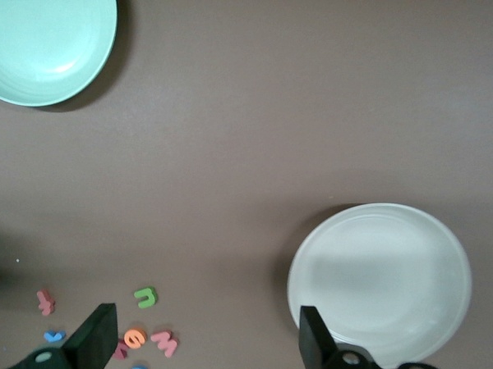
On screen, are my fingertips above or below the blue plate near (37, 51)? Below.
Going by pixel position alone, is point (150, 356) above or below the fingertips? Below.
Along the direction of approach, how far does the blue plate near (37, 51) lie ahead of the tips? 0.230 metres.
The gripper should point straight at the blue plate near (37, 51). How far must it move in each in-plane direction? Left: 0.214 metres and up: 0.206 metres.
